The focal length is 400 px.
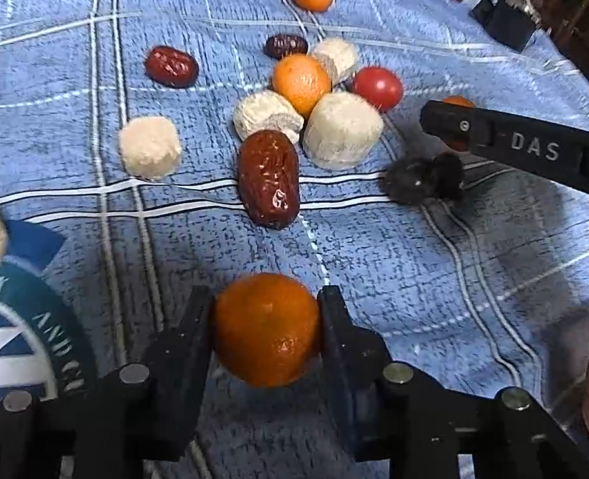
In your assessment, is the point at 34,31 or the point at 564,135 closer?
the point at 564,135

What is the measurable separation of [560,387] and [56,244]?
0.806 feet

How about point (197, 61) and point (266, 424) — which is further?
point (197, 61)

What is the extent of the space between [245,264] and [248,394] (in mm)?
52

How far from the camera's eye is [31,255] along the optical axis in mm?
132

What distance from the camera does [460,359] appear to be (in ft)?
0.523

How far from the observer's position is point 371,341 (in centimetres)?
9.6

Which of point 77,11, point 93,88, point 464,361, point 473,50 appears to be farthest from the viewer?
point 473,50

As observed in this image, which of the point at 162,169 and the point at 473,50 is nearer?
the point at 162,169

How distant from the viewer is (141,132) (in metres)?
0.159

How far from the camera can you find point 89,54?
19.6cm

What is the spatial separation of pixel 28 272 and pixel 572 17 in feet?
11.541

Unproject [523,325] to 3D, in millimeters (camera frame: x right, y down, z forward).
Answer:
(117, 47, 177)

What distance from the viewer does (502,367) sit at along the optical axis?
16.1 centimetres

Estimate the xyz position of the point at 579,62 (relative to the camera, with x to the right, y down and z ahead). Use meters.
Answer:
(2.294, -1.295, 2.308)

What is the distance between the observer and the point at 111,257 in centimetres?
14.3

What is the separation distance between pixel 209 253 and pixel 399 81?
15.8 centimetres

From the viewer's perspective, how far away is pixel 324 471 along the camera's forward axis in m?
0.123

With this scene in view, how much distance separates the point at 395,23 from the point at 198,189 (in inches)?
10.48

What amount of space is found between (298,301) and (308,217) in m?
0.068

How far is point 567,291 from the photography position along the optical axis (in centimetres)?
19.8

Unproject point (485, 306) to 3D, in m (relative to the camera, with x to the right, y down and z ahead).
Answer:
(0.094, 0.035, 0.179)

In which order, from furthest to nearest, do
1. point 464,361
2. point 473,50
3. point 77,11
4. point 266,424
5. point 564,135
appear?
point 473,50
point 77,11
point 464,361
point 266,424
point 564,135
